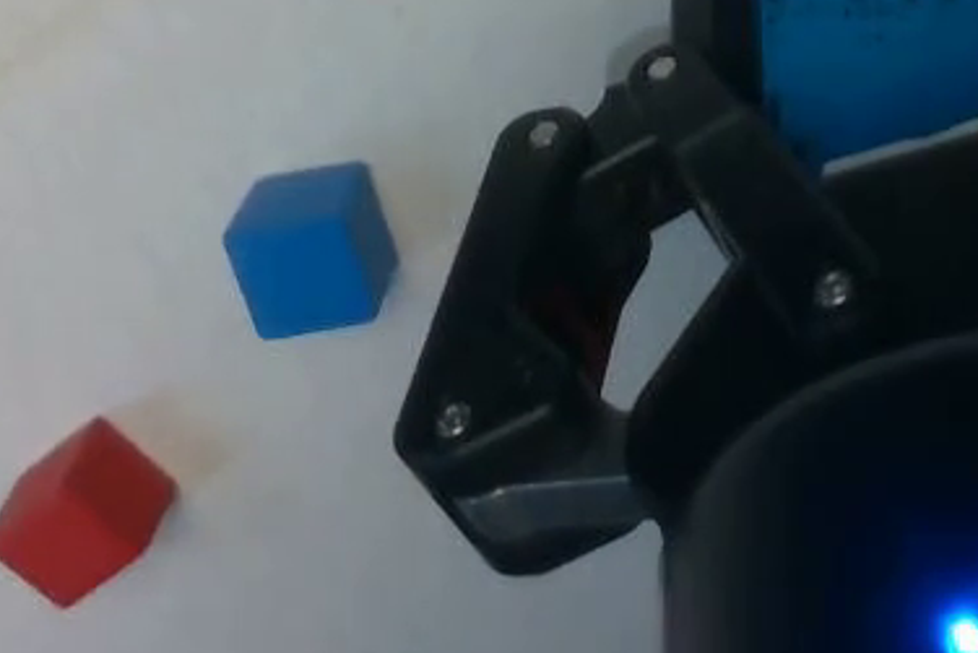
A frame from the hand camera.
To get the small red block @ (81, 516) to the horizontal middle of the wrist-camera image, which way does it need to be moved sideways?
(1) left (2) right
2
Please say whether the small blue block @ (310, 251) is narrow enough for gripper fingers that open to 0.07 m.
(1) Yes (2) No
1
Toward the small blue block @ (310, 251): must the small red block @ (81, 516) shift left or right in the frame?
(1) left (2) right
2
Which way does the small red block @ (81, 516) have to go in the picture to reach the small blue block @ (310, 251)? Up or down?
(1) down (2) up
2
